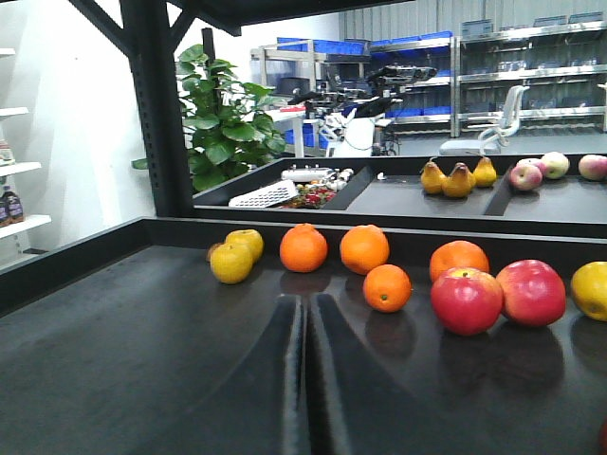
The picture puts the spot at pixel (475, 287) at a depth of 24.9 inches.
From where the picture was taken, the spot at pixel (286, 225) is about 39.6 inches away.
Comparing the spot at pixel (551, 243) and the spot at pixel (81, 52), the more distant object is the spot at pixel (81, 52).
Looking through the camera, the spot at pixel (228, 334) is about 28.4 inches away.
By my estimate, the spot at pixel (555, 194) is 51.2 inches from the camera.
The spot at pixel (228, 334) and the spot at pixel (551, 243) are 22.2 inches apart.
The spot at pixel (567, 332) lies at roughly 25.7 inches from the camera.
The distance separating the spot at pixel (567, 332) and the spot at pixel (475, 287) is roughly 5.9 inches.
